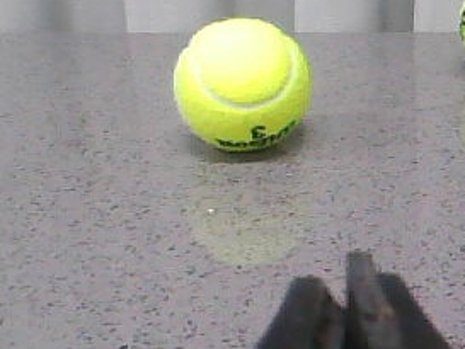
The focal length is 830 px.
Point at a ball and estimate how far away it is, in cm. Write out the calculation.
Position in the image: (241, 72)
Opposite edges: (174, 84), (310, 84)
Size in pixels = 310 - 174 = 136 px
Actual size ≈ 6.6 cm
Depth = focal length * actual size / size in pixels = 830 * 6.6 / 136 = 40.3 cm
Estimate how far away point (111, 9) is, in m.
0.667
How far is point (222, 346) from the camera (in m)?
0.271
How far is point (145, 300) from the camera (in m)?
0.298
